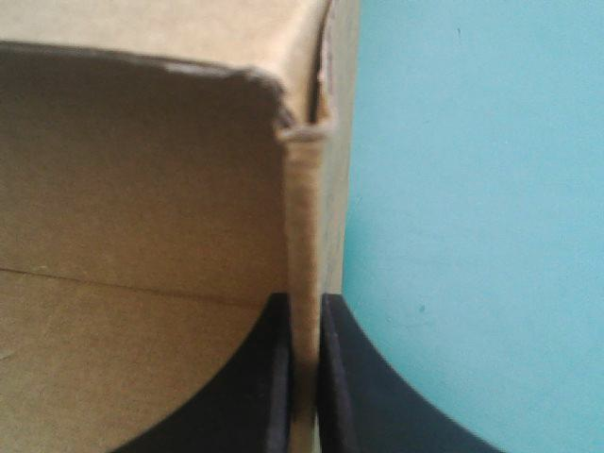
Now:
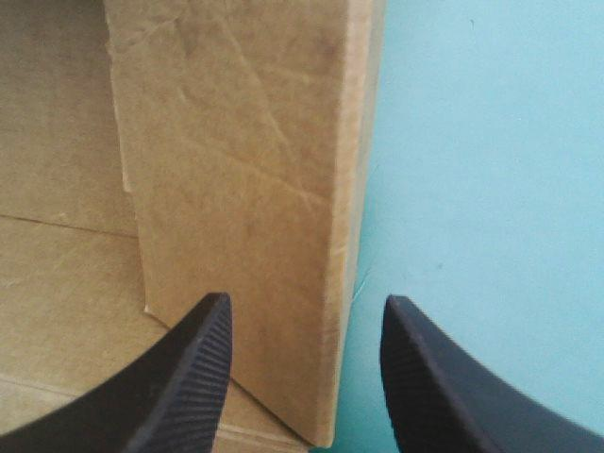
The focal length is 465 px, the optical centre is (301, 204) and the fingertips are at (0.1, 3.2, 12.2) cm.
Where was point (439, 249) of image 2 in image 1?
[422, 288]
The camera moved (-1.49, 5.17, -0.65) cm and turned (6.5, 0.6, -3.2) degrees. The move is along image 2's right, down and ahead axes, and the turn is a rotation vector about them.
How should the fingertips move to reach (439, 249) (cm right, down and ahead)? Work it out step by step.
Same point in image 1: (422, 288)
Lens distortion: small
With the camera's turn undone = (422, 288) rotated by (-6.5, -0.6, 3.2) degrees = (414, 350)
Shift in y = 350 - 249 = 101 px
Pixels from centre = 350 - 204 = 146 px
Depth = (focal length × move down - pixels from centre × move ahead) / shift = (465 × 5.17 - 146 × (-0.65)) / 101 = (2404.05 - (-94.9)) / 101 = 2498.95 / 101 = 24.7 cm
Right of the camera = (x - centre x) × depth / focal length = (439 - 301) × 24.7 / 465 = 7.3 cm
Down from the camera = (y - centre y) × depth / focal length = (249 - 204) × 24.7 / 465 = 2.4 cm
Offset = (right, down, depth) - fingertips = (7.3, 2.4, 24.7) - (0.1, 3.2, 12.2) = (7.2, -0.8, 12.5) cm
Would the fingertips close on that exact spot? no
